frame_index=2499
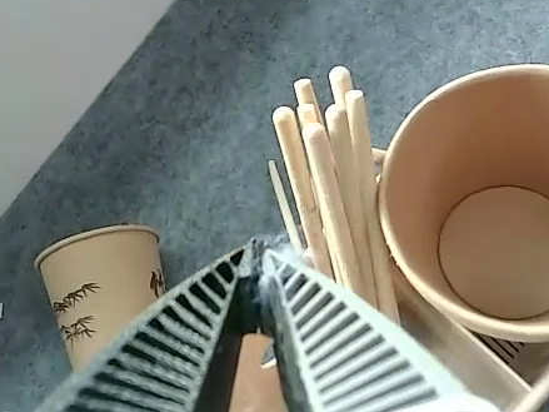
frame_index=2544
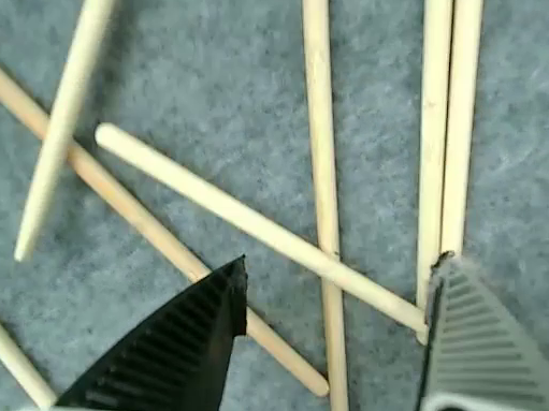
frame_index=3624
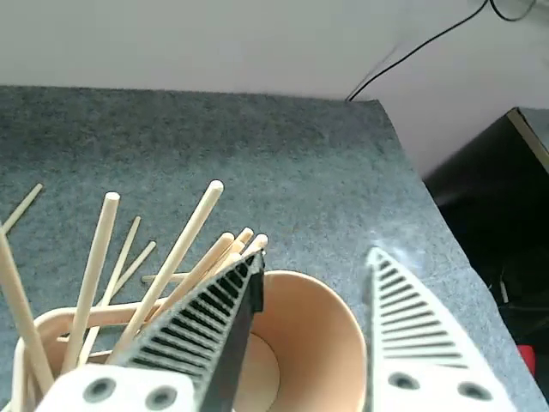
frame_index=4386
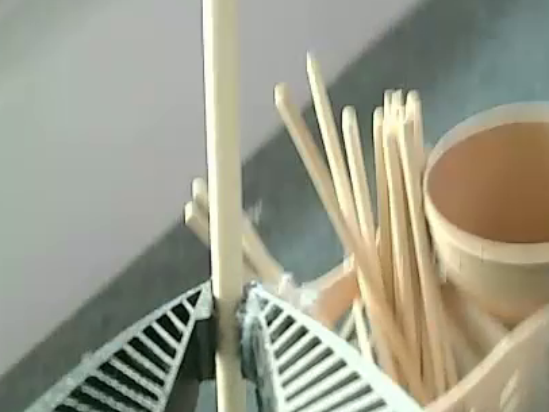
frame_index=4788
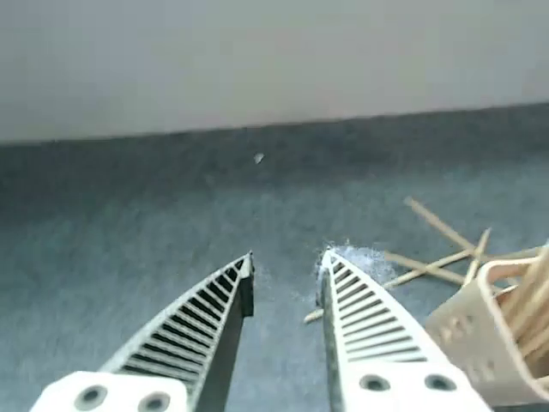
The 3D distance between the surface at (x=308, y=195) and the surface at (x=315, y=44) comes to 16.0 centimeters.
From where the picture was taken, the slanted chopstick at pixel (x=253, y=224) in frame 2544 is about 12.3 centimeters away.
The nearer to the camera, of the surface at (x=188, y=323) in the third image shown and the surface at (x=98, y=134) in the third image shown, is the surface at (x=188, y=323) in the third image shown.
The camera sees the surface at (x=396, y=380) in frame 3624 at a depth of 7.6 centimeters.
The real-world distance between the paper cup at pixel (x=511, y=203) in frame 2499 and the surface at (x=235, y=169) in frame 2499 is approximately 20.5 centimeters.
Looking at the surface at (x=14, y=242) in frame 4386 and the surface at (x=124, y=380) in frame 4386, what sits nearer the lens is the surface at (x=124, y=380) in frame 4386.
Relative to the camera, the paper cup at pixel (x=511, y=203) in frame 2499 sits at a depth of 22.5 centimeters.
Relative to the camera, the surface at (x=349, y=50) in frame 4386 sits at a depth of 64.9 centimeters.
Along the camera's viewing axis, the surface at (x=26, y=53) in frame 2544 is 11.7 centimeters out.
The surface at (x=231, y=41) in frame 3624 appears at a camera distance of 44.1 centimeters.
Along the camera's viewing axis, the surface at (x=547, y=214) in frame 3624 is 120.0 centimeters out.
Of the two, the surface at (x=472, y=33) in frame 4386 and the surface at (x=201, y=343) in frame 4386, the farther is the surface at (x=472, y=33) in frame 4386.
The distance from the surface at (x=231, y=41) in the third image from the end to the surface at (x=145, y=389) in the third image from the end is 43.1 centimeters.
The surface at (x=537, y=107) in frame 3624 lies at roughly 103.7 centimeters from the camera.
